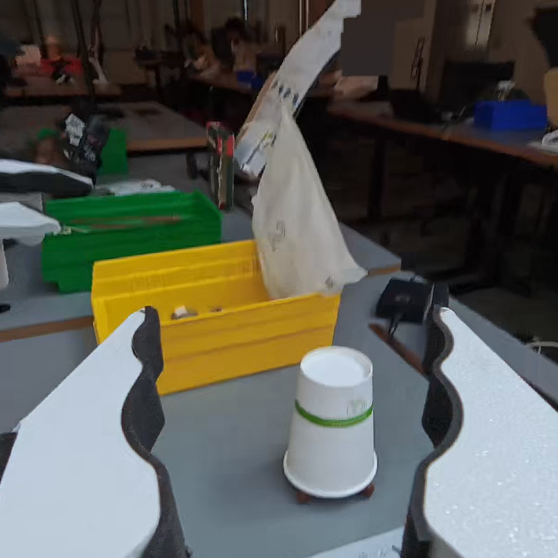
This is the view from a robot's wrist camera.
Q1. depth from camera for pixel (486, 330)
A: 73.5 cm
B: 105.6 cm
C: 151.8 cm
D: 218.1 cm
A1. A

Q2. Please verify whether the lens is less than 30 cm from pixel (317, 495).
A: No
B: Yes
A2. A

Q3. How far does the camera sit from pixel (358, 149)?
A: 310.3 cm
B: 495.5 cm
C: 791.4 cm
D: 1264.0 cm
A3. B

Q4. Pixel (260, 493) vs pixel (99, 553), which is nearer the lens?
A: pixel (99, 553)
B: pixel (260, 493)
A4. A

Q5. How much extra distance from the camera does pixel (251, 236) have compared with pixel (331, 290)?
A: 96.4 cm
B: 51.2 cm
A5. B

